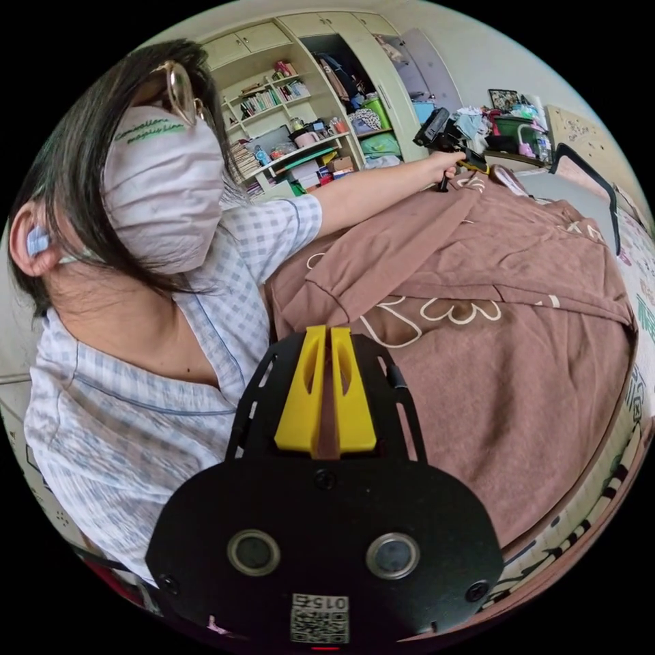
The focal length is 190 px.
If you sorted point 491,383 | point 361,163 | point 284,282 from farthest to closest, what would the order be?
1. point 361,163
2. point 284,282
3. point 491,383

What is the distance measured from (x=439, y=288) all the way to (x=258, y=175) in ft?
6.67

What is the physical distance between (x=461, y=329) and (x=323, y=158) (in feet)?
8.05

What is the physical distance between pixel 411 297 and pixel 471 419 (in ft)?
0.48

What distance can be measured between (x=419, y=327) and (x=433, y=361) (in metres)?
0.04

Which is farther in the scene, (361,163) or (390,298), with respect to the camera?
(361,163)

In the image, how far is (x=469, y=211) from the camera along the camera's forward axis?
0.916 ft

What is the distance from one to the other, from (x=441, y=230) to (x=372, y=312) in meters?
0.19

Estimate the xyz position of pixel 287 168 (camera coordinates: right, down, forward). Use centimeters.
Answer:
(-39.1, -156.5, 143.5)

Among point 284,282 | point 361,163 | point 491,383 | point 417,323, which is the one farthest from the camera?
point 361,163

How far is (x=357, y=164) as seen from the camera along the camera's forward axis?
4.948ft

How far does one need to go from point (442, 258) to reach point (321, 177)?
2282 mm

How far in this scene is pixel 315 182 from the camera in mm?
1784

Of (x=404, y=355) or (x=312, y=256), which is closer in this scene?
(x=404, y=355)

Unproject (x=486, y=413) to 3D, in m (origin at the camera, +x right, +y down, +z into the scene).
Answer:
(0.120, 0.062, 0.107)

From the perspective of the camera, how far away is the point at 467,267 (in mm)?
195

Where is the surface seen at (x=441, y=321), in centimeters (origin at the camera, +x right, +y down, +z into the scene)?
(11.4, -0.9, 17.2)

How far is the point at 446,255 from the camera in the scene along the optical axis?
22.1cm

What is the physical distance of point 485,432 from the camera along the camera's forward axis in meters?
0.10

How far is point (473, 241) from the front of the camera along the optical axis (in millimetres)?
217

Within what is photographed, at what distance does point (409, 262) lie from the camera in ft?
0.72

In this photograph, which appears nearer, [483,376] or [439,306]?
[483,376]

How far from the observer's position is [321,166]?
171.8cm
